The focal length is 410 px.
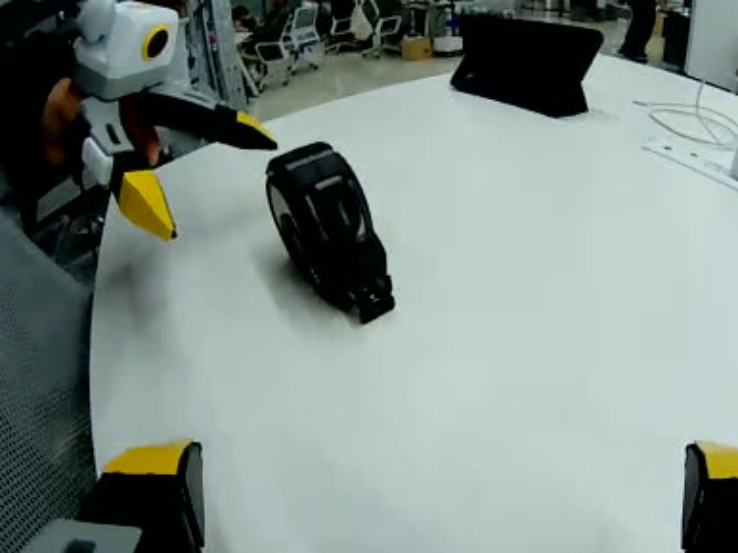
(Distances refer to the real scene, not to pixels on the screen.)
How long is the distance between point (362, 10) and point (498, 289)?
211.15 inches

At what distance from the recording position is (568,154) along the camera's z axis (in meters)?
0.378

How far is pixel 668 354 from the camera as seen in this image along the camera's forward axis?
0.177 m

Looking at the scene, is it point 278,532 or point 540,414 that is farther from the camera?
point 540,414

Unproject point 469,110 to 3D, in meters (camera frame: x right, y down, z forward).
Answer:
(0.133, -0.229, 0.514)

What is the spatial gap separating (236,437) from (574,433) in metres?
0.165

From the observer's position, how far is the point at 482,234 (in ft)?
0.944

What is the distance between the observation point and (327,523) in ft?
0.494

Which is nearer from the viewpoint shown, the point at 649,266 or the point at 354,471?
the point at 354,471

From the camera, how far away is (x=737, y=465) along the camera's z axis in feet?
0.181

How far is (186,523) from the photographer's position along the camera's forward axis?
2.64 inches

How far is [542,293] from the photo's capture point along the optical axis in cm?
23.2

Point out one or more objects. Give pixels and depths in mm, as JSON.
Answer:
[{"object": "tape measure", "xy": [324, 219], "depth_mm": 221}]

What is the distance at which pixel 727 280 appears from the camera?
205 millimetres

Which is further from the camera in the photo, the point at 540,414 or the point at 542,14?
the point at 542,14

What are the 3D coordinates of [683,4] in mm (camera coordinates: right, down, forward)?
(3884, -3526, 3137)

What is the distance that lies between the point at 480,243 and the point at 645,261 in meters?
0.121

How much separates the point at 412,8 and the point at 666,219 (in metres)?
5.185
